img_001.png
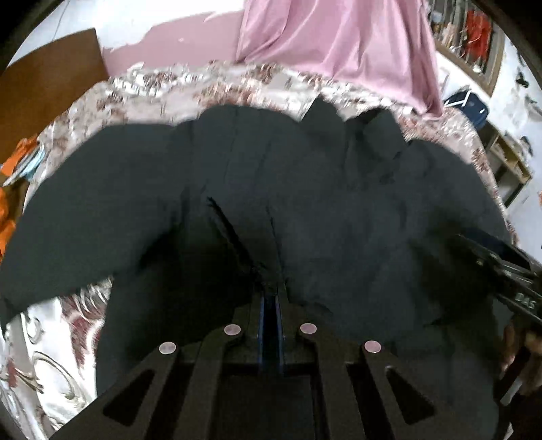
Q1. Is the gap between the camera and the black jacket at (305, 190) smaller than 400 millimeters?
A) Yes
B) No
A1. A

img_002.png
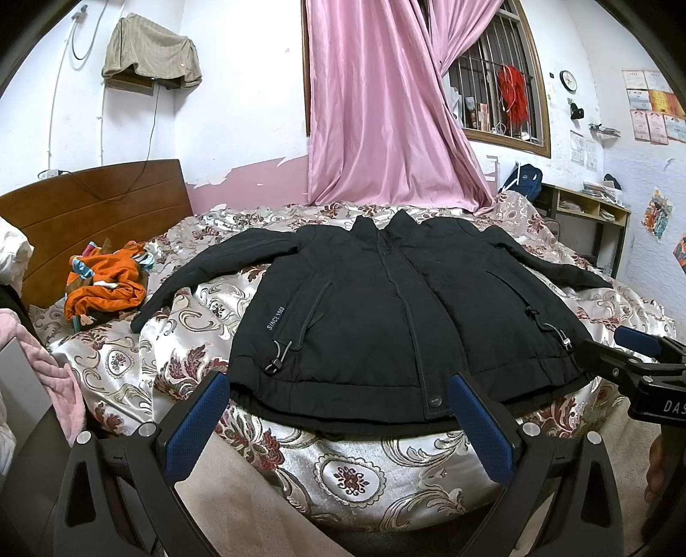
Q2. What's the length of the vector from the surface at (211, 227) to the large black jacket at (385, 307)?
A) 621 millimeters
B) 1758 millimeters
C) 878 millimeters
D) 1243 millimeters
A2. D

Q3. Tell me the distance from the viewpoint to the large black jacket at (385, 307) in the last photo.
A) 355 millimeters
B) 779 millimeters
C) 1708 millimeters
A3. A

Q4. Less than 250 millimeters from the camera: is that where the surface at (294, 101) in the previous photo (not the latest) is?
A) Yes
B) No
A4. B

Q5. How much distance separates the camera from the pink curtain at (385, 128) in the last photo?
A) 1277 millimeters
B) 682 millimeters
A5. A

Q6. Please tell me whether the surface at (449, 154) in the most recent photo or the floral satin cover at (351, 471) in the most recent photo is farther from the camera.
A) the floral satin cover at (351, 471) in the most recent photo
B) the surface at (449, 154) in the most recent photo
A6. B

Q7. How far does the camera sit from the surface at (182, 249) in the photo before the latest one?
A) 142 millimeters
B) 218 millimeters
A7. A

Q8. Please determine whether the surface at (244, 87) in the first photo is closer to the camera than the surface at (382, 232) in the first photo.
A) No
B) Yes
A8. A

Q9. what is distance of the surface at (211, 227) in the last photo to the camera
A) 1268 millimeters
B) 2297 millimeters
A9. A

